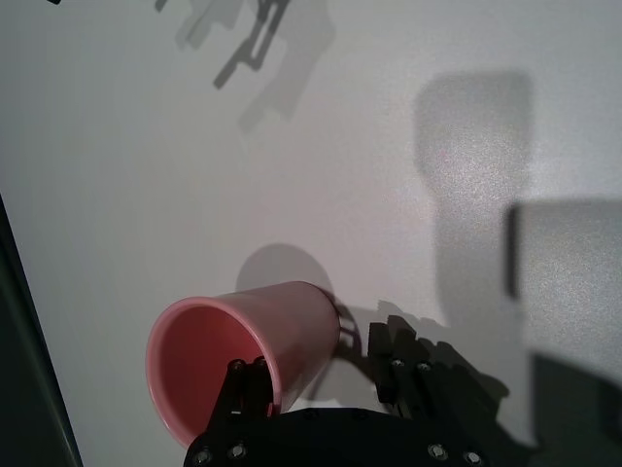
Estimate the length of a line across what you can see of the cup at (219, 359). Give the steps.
Real size ≈ 9.9 cm
Edges: (149, 385), (338, 318)
Size in the image = √((338 - 149)² + (385 - 318)²) = 201 px
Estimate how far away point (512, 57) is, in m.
0.17
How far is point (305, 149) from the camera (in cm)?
22.1
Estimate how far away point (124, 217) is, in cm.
30.0
